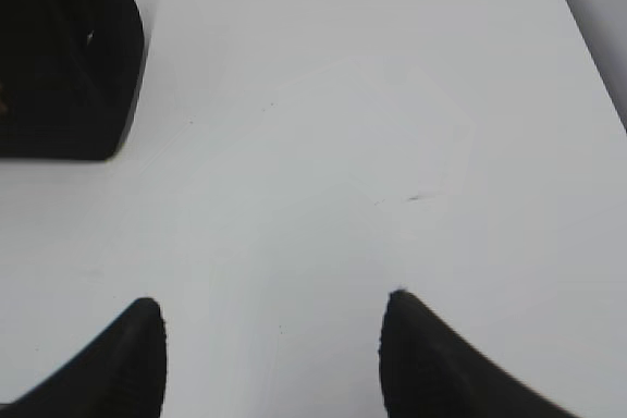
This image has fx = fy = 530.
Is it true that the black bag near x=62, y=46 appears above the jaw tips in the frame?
yes

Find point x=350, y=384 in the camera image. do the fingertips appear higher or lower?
higher

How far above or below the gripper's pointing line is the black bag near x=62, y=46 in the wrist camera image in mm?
36 up

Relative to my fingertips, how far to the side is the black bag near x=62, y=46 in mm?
132 to the left

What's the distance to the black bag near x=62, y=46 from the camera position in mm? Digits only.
347

